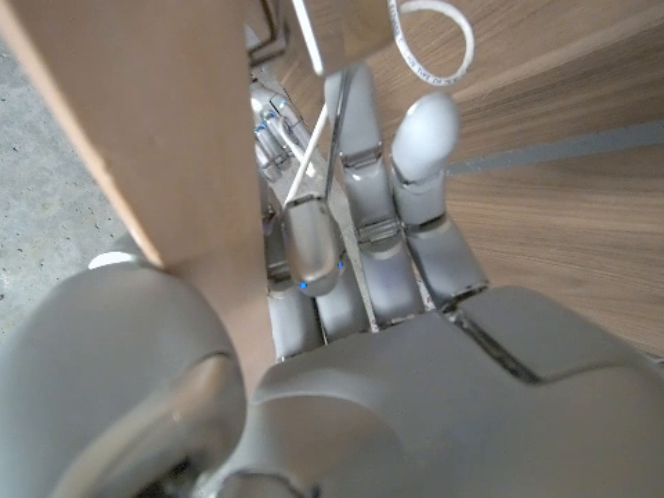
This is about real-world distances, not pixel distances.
[request] I'd like to know the distance between point (343, 293) and point (378, 383).
[reply] 4.2 cm
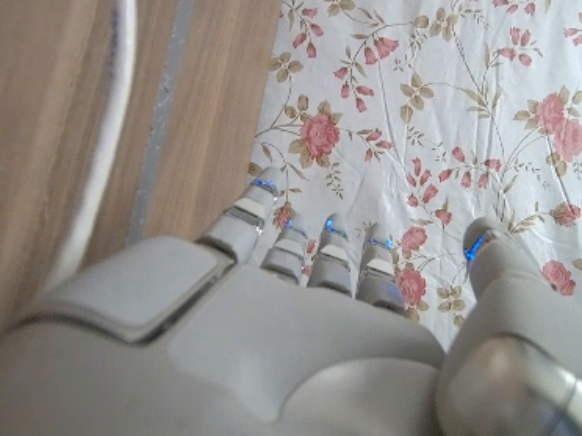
[request] I'd like to know the distance between point (290, 216) and point (567, 255).
[reply] 42.9 cm
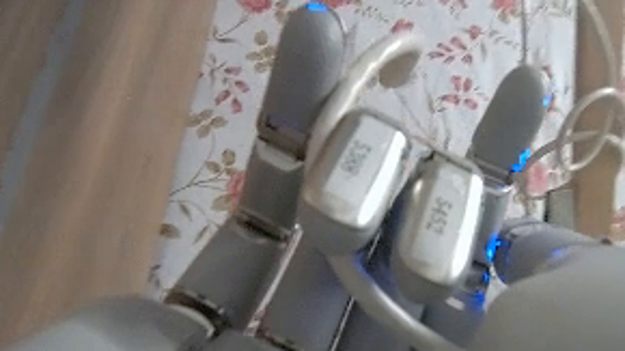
[request] I'd like to know the distance between point (123, 65) and point (514, 102).
[reply] 25.7 cm
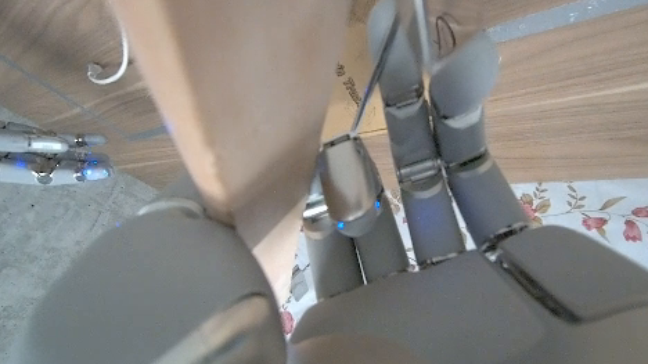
[request] I'd like to know the distance between point (50, 173) and point (591, 165).
[reply] 67.3 cm
